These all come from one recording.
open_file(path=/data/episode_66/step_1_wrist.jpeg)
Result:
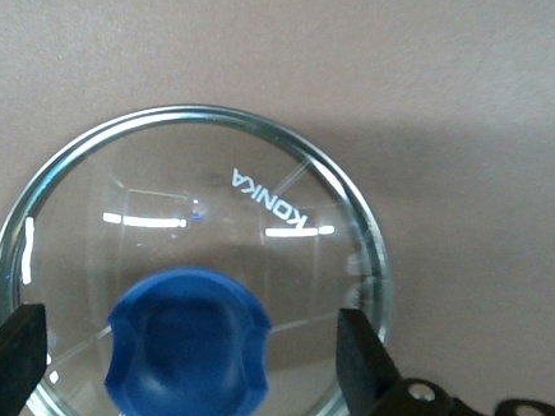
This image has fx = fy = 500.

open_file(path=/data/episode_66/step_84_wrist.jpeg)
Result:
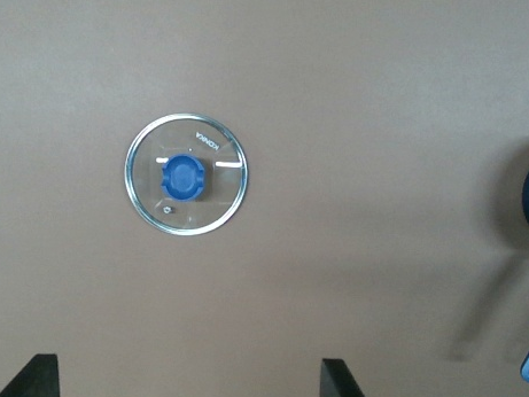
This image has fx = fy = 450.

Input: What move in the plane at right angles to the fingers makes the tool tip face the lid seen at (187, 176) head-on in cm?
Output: Translate 3.0cm to the left and 7.7cm up.
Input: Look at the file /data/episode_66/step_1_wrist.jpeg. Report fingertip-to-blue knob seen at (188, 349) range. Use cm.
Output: Looks like 0.7cm.
